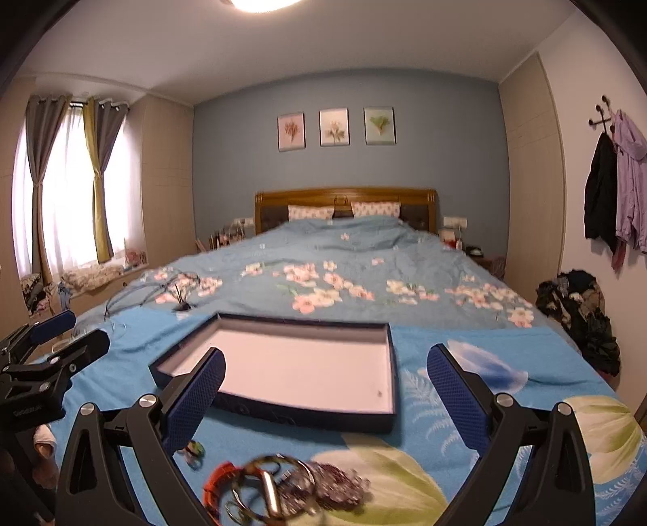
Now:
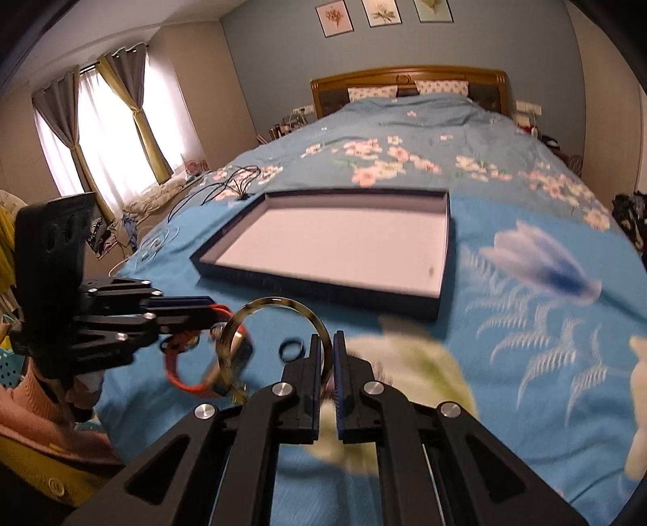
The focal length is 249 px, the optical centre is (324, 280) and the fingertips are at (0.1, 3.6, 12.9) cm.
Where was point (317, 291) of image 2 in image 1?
[281, 413]
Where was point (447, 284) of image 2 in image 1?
[396, 402]
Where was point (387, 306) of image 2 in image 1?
[346, 424]
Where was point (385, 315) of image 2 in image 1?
[346, 432]
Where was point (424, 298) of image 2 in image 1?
[378, 415]
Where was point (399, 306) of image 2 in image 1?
[357, 424]
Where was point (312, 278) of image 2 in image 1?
[275, 402]
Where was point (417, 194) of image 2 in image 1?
[359, 326]
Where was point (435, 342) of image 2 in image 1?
[392, 448]
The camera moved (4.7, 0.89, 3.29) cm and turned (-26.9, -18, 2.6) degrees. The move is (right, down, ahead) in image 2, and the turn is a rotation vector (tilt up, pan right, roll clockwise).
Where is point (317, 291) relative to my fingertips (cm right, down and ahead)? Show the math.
Same point in image 1: (281, 413)
Lens distortion: noticeable, but triangulation still works here
Without the rotation = (281, 413) rotated by (26.9, 18, -2.6) degrees = (365, 284)
Shift in x = 365 - 317 = 48 px
Pixels from centre = 365 - 324 = 41 px
Depth = (focal length * move right - pixels from centre * move ahead) / shift = (249 * 4.7 - 41 * 3.29) / 48 = (1170.3 - 134.89) / 48 = 1035.41 / 48 = 21.6 cm
Right of the camera = (x - centre x) * depth / focal length = (317 - 324) * 21.6 / 249 = -0.6 cm
Down from the camera = (y - centre y) * depth / focal length = (291 - 280) * 21.6 / 249 = 1.0 cm
From the fingertips = (right, down, depth) - fingertips = (-0.6, 1.0, 21.6) - (0.1, 3.6, 12.9) = (-0.7, -2.6, 8.7) cm
If I closed now, would that point be between the fingertips? no
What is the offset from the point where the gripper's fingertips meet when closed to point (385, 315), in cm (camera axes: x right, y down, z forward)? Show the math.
Same point in image 1: (346, 432)
Lens distortion: noticeable, but triangulation still works here
Without the rotation = (346, 432) rotated by (26.9, 18, -2.6) degrees = (425, 302)
Shift in x = 425 - 385 = 40 px
Pixels from centre = 425 - 324 = 101 px
Depth = (focal length * move right - pixels from centre * move ahead) / shift = (249 * 4.7 - 101 * 3.29) / 40 = (1170.3 - 332.29) / 40 = 838.01 / 40 = 21.0 cm
Right of the camera = (x - centre x) * depth / focal length = (385 - 324) * 21.0 / 249 = 5.1 cm
Down from the camera = (y - centre y) * depth / focal length = (315 - 280) * 21.0 / 249 = 3.0 cm
From the fingertips = (right, down, depth) - fingertips = (5.1, 3.0, 21.0) - (0.1, 3.6, 12.9) = (5.0, -0.6, 8.1) cm
If I closed now, would that point be between the fingertips? no
